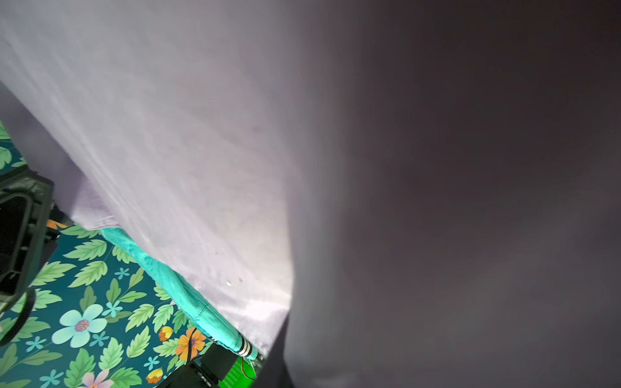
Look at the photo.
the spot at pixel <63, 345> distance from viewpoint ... 51.0 cm
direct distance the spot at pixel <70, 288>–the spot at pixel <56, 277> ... 3.8 cm
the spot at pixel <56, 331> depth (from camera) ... 50.5 cm
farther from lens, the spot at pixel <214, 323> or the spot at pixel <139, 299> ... The spot at pixel <139, 299>
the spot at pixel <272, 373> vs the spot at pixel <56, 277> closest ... The spot at pixel <272, 373>
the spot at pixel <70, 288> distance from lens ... 52.5 cm
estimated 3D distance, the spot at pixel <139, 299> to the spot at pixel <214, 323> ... 49.4 cm
